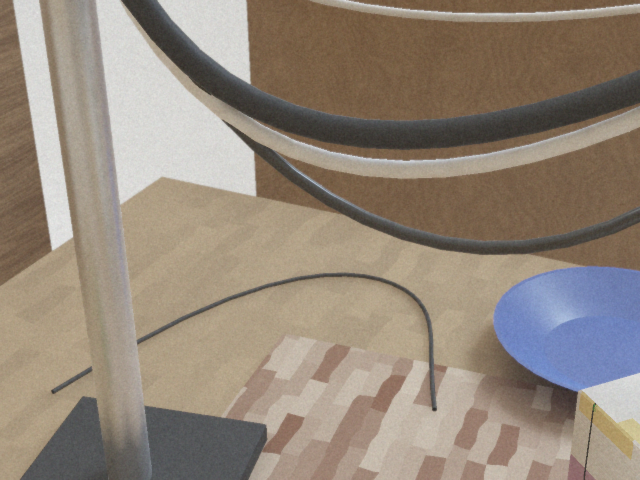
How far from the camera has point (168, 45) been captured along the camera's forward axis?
0.440 metres

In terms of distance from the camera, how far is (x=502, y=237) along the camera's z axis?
102.7 cm

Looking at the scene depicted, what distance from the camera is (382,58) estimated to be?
1.001 meters

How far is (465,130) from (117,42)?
3158 mm

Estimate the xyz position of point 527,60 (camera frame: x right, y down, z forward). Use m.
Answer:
(0.184, -0.159, 0.937)

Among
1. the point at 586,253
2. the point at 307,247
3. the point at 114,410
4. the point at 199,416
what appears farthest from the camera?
the point at 586,253

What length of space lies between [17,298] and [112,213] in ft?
1.013

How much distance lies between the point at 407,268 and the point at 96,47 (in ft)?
1.287

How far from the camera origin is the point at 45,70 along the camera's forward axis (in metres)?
3.210

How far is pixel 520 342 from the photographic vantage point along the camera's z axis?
68.1 cm

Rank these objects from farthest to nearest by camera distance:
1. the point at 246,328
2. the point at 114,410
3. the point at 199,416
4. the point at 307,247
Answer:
the point at 307,247, the point at 246,328, the point at 199,416, the point at 114,410

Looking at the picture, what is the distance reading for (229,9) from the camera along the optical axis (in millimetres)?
3754

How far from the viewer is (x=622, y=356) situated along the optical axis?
68.2cm

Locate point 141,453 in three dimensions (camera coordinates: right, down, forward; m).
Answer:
(-0.094, 0.112, 0.556)

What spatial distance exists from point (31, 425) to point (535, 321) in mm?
332

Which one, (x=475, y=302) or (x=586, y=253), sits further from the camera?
(x=586, y=253)

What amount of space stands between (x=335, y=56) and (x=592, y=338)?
1.431 feet

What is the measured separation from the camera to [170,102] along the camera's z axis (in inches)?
116.34

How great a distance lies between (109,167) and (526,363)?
0.296 meters

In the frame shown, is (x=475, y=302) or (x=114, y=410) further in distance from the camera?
(x=475, y=302)

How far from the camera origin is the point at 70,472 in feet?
1.888

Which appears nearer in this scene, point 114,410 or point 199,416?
point 114,410

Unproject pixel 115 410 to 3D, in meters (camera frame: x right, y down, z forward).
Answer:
(-0.104, 0.087, 0.537)
